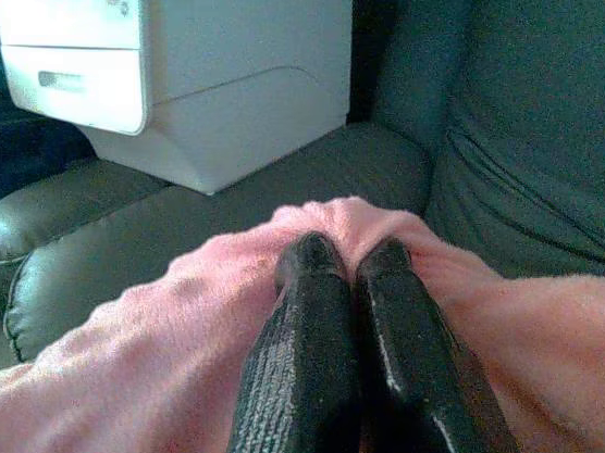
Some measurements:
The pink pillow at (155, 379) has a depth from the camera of 89 mm.
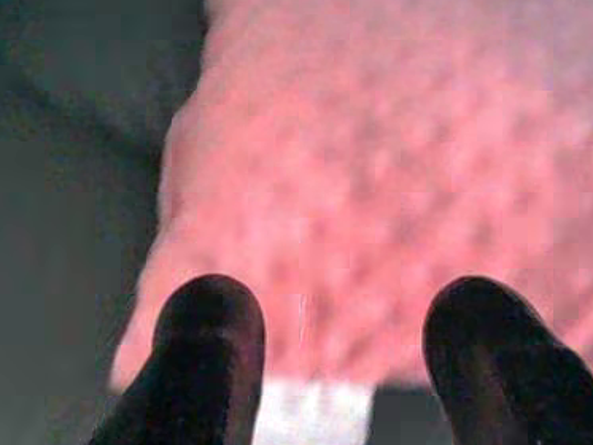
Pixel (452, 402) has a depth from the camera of 94 mm.
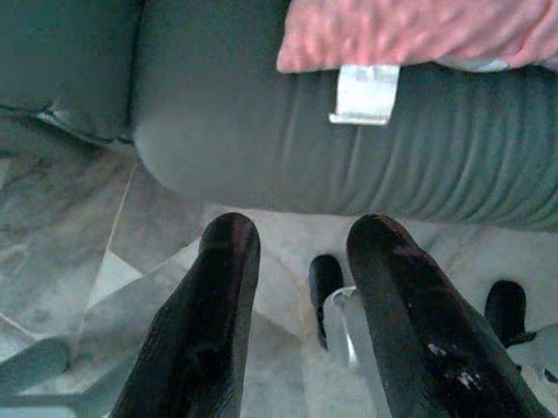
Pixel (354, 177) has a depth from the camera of 321 mm.
